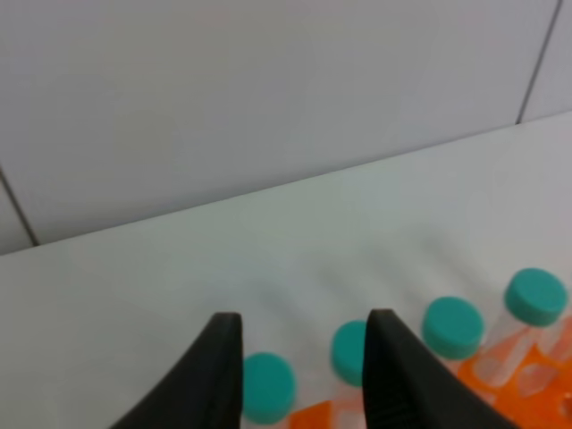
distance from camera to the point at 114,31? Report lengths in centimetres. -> The point at 114,31 sits about 30.0 centimetres away.
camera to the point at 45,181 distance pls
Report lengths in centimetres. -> Looks like 35.2 centimetres.
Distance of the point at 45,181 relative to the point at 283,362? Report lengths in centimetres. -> My estimate is 24.0 centimetres.
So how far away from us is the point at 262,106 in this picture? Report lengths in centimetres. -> About 37.5 centimetres from the camera.
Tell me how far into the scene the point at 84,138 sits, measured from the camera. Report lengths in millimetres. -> Roughly 341 millimetres from the viewpoint.
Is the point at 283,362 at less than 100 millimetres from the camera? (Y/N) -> N
